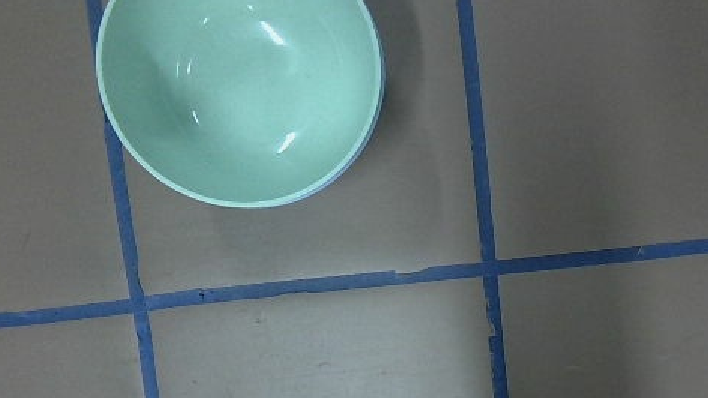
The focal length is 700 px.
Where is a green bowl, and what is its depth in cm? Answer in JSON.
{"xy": [240, 53], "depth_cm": 44.6}
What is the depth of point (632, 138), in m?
0.460
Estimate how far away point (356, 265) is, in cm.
47.3
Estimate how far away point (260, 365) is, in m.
0.481
